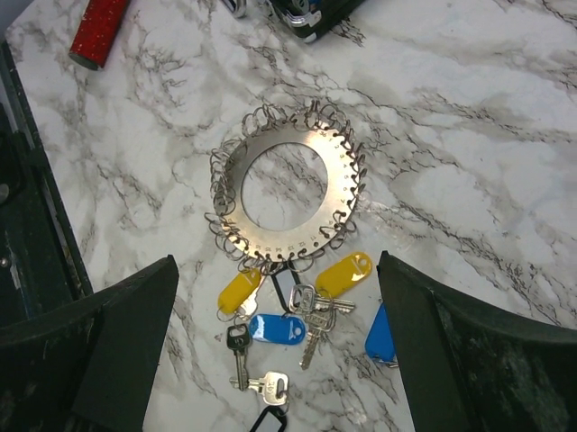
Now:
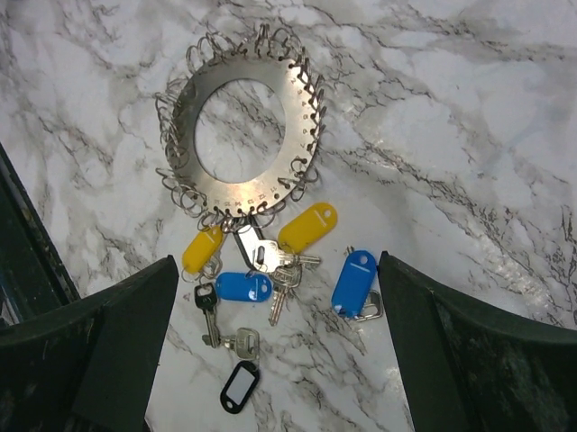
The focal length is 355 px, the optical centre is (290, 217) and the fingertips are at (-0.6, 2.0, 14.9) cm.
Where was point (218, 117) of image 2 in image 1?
[265, 173]
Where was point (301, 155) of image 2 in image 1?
[341, 209]
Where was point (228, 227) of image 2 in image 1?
[267, 270]
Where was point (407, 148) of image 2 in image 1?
[438, 207]
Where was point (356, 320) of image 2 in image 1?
[389, 366]
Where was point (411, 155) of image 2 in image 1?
[441, 214]
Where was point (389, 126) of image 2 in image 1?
[421, 188]
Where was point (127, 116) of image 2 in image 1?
[180, 168]
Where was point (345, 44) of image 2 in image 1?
[383, 120]
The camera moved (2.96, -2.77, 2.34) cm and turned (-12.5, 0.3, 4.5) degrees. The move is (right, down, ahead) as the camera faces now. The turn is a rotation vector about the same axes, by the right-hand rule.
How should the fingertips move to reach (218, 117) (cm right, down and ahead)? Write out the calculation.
Same point in image 1: (265, 173)
Lens distortion: small
With the camera's turn undone = (265, 173) rotated by (12.5, -0.3, -4.5) degrees = (255, 93)
Disparity in x = 255 - 218 = 37 px
Pixels from centre = 255 - 290 = -35 px
Depth = (focal length * move right - pixels from centre * move ahead) / disparity = (355 * 2.96 - (-35) * 2.34) / 37 = (1050.8 - (-81.9)) / 37 = 1132.7 / 37 = 30.6 cm
Right of the camera = (x - centre x) * depth / focal length = (218 - 290) * 30.6 / 355 = -6.2 cm
Down from the camera = (y - centre y) * depth / focal length = (117 - 217) * 30.6 / 355 = -8.6 cm
From the fingertips = (right, down, depth) - fingertips = (-6.2, -8.6, 30.6) - (-0.6, 2.0, 14.9) = (-5.6, -10.6, 15.7) cm
Would closing now pinch that exact spot? no
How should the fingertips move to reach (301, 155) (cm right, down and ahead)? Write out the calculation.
Same point in image 1: (341, 209)
Lens distortion: small
With the camera's turn undone = (341, 209) rotated by (12.5, -0.3, -4.5) degrees = (337, 126)
Disparity in x = 337 - 301 = 36 px
Pixels from centre = 337 - 290 = 47 px
Depth = (focal length * move right - pixels from centre * move ahead) / disparity = (355 * 2.96 - 47 * 2.34) / 36 = (1050.8 - 109.98) / 36 = 940.82 / 36 = 26.1 cm
Right of the camera = (x - centre x) * depth / focal length = (301 - 290) * 26.1 / 355 = 0.8 cm
Down from the camera = (y - centre y) * depth / focal length = (155 - 217) * 26.1 / 355 = -4.6 cm
From the fingertips = (right, down, depth) - fingertips = (0.8, -4.6, 26.1) - (-0.6, 2.0, 14.9) = (1.4, -6.6, 11.2) cm
Would closing now pinch that exact spot? no
